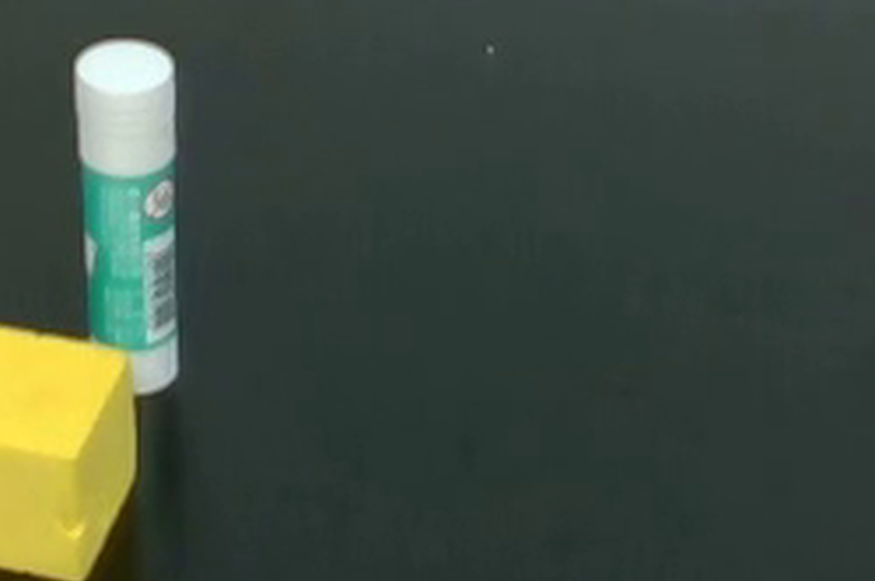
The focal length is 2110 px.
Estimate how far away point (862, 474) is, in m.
0.392
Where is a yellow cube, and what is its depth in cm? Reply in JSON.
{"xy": [26, 435], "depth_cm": 34.4}
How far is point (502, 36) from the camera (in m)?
0.497
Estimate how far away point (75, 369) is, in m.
0.359
